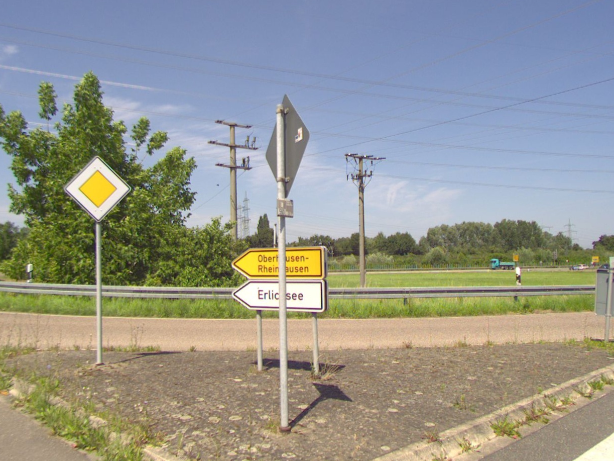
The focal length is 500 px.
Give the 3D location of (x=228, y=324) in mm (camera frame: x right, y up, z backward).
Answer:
(-1881, -2170, -11850)

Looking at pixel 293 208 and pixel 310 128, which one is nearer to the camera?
pixel 310 128

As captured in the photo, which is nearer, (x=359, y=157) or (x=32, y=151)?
(x=32, y=151)

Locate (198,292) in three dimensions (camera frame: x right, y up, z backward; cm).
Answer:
(-311, -171, -1406)

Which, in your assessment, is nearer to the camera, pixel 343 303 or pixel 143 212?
pixel 343 303

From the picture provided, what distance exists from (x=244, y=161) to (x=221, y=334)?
139ft

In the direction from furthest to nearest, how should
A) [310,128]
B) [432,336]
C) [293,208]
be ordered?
[432,336], [293,208], [310,128]

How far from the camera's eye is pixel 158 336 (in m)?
9.77

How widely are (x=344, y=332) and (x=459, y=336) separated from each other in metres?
2.28

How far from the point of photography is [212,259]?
18.0 metres

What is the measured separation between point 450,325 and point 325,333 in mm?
3270

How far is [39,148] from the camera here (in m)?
18.4

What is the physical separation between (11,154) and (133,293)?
7.35 meters

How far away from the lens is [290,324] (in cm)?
1197

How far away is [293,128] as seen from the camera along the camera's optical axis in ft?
13.2

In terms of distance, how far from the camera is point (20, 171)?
1807cm

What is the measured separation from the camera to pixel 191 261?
17.4 metres

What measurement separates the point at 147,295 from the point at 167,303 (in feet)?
3.00

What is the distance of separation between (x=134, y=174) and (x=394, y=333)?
1279cm

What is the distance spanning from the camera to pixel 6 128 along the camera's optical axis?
17130 mm

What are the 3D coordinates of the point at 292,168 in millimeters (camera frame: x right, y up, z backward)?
(-112, 474, -4015)

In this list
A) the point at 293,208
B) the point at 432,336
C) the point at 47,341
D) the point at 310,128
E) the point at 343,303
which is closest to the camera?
the point at 310,128

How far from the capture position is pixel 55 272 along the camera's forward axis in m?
17.0
